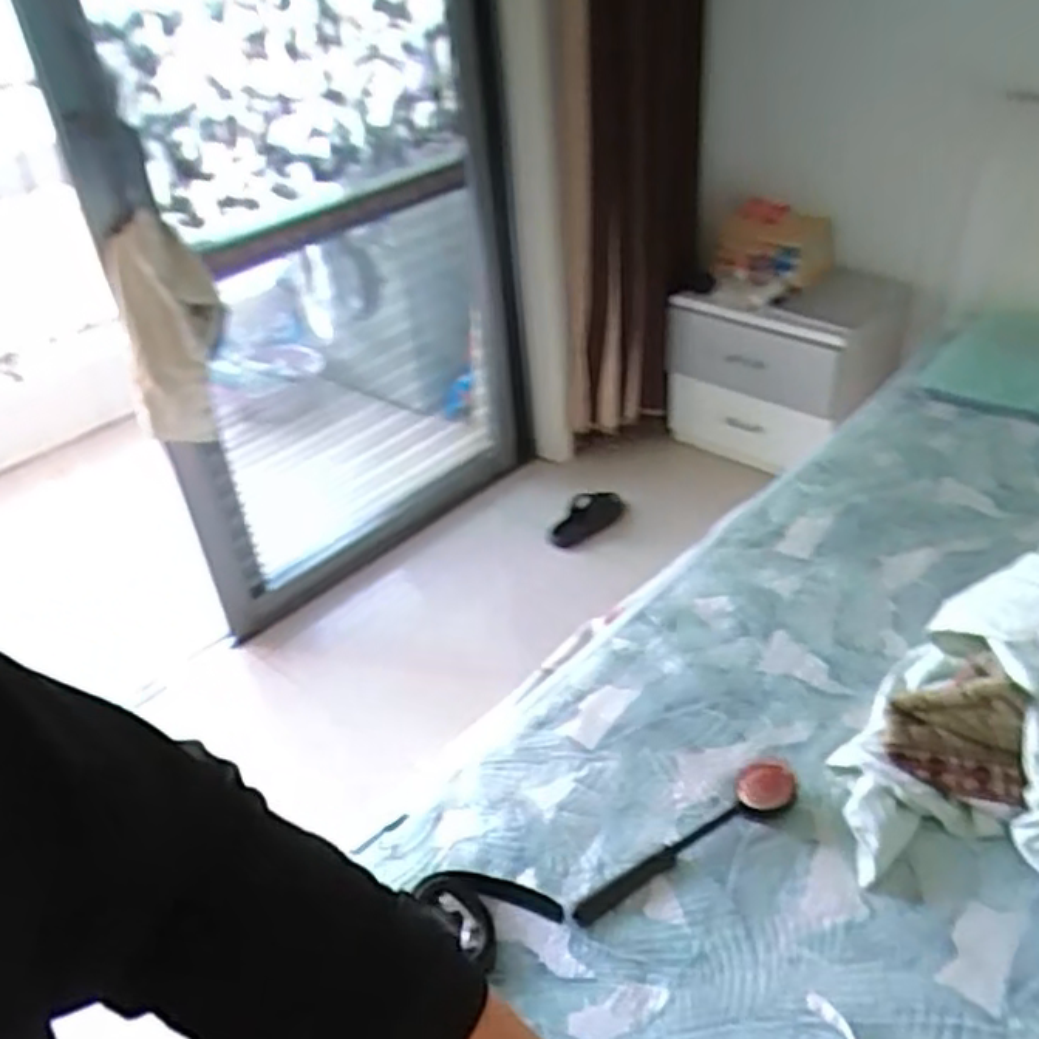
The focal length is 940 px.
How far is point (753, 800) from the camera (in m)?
1.193
